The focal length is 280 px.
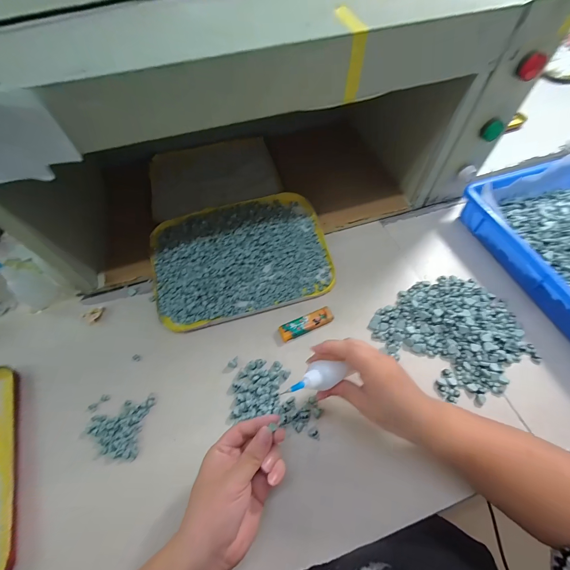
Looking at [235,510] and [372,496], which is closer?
[235,510]

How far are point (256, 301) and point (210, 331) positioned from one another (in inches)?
3.09

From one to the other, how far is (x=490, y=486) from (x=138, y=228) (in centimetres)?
61.6

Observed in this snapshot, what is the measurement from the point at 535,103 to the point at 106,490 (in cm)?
120.0

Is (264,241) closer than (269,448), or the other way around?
(269,448)

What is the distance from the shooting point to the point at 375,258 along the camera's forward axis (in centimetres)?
47.5

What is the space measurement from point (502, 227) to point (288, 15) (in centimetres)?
42.4

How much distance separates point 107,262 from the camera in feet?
1.534

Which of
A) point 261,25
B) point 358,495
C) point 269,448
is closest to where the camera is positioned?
point 269,448

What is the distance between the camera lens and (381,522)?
0.290 metres

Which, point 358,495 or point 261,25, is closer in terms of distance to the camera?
point 358,495

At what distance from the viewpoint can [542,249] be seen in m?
0.422

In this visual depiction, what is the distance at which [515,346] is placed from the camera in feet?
1.235

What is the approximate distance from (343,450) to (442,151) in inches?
17.47

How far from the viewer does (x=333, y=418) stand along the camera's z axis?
1.116ft

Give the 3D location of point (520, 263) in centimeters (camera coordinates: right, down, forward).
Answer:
(34.7, -3.2, 41.2)

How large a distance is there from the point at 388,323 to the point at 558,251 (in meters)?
0.277

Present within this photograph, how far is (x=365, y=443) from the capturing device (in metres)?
0.324

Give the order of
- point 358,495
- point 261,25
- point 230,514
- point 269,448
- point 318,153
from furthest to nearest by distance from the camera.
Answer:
point 318,153 → point 261,25 → point 358,495 → point 269,448 → point 230,514

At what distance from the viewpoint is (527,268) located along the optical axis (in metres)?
0.405

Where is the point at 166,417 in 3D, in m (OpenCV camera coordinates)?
(-0.149, 0.167, 0.354)

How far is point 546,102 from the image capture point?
2.405 feet

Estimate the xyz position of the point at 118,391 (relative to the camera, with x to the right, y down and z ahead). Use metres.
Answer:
(-0.219, 0.140, 0.368)
